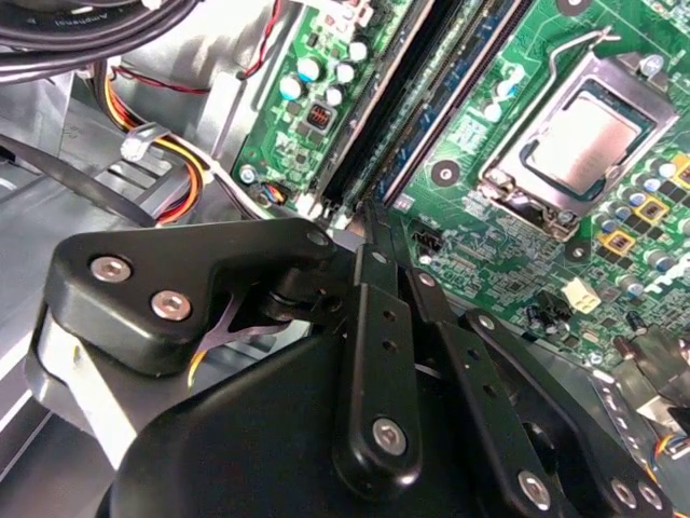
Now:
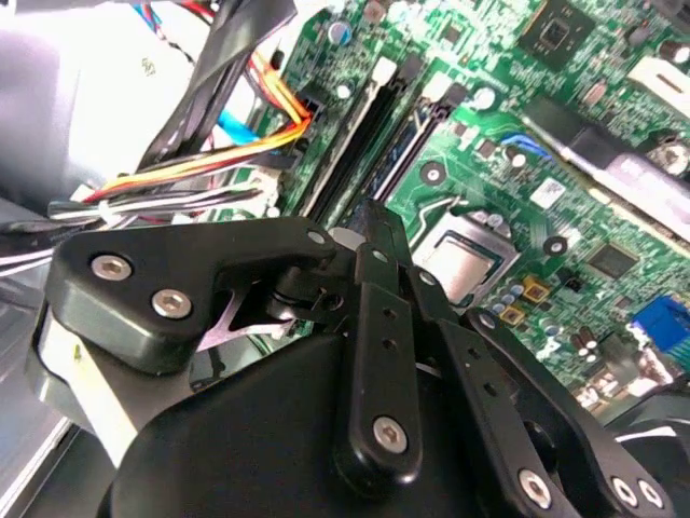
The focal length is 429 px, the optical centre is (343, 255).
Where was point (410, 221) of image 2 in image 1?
[533, 74]
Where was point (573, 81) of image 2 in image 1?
out of view
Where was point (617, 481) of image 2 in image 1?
on the gripper
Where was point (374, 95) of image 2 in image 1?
out of view
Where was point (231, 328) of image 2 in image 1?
on the gripper
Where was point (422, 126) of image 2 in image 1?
out of view
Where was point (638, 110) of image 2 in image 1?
out of view
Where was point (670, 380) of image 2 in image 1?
out of view
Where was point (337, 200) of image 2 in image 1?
[441, 39]
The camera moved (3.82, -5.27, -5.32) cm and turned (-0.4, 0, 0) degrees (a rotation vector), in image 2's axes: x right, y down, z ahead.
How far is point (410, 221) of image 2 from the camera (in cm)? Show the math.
In image 1: (533, 74)
Lens distortion: small
Without the rotation = (533, 74) rotated by (0.4, 0, 0) degrees = (534, 70)
Disparity in y = 70 − 221 = -151 px
Pixels from centre = 70 − 255 = -185 px
Depth = (focal length × move down − pixels from centre × move ahead) / disparity = (429 × (-5.27) − (-185) × (-5.32)) / (-151) = (-2260.83 − 984.2) / (-151) = -3245.03 / (-151) = 21.5 cm
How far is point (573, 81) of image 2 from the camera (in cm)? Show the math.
In image 1: out of view, so can't triangulate
Depth by eye ≈ 17.3 cm
